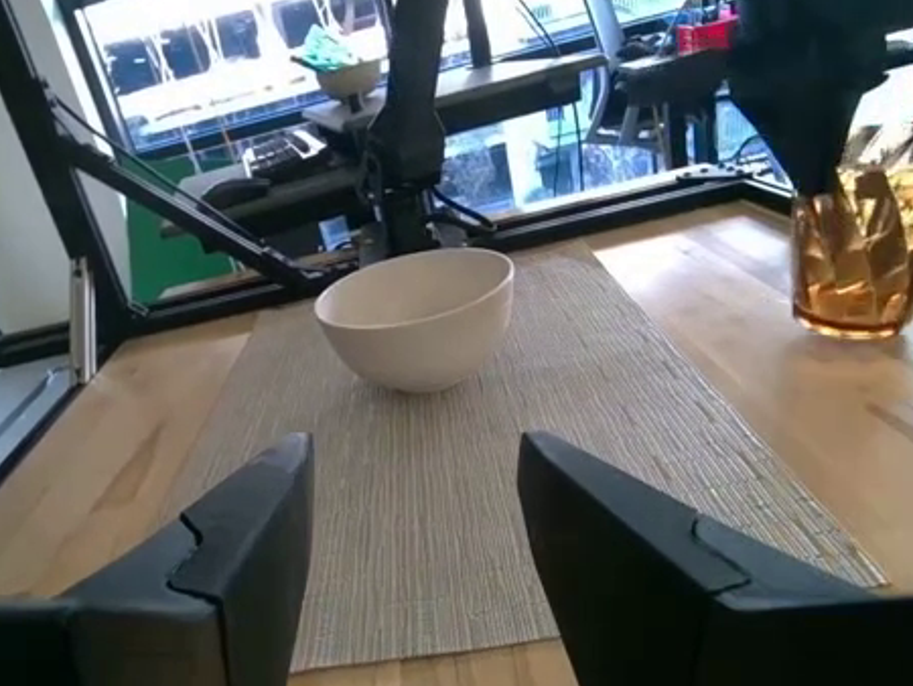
Given the gripper's current pointing direction, how far ahead of the fingertips is the bowl at (406,354)? No need to be exact.
=> 13 inches
